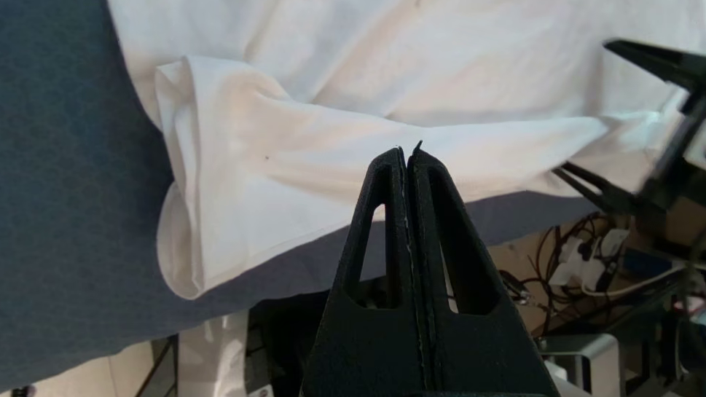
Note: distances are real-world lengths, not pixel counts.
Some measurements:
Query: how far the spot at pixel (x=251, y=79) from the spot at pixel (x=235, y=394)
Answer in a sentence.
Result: Going straight from the spot at pixel (x=251, y=79) to the spot at pixel (x=235, y=394) covers 54.1 centimeters.
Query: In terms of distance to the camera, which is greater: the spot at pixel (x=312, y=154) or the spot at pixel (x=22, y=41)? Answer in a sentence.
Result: Comparing the spot at pixel (x=22, y=41) and the spot at pixel (x=312, y=154), the more distant object is the spot at pixel (x=312, y=154).
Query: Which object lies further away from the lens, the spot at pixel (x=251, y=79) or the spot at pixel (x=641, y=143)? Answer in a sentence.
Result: In terms of distance to the camera, between the spot at pixel (x=251, y=79) and the spot at pixel (x=641, y=143) the larger belongs to the spot at pixel (x=641, y=143).
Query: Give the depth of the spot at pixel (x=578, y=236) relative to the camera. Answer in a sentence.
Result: The z-distance from the camera to the spot at pixel (x=578, y=236) is 101.9 centimeters.
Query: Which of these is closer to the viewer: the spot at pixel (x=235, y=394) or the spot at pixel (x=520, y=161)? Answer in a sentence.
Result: In the depth comparison of the spot at pixel (x=235, y=394) and the spot at pixel (x=520, y=161), the closer one is the spot at pixel (x=520, y=161).
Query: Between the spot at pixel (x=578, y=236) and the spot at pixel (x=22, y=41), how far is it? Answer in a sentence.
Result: The segment joining the spot at pixel (x=22, y=41) and the spot at pixel (x=578, y=236) has a length of 104.9 centimeters.
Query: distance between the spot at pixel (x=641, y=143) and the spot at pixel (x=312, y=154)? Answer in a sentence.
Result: Measured in 3D, the distance from the spot at pixel (x=641, y=143) to the spot at pixel (x=312, y=154) is 28.0 centimeters.
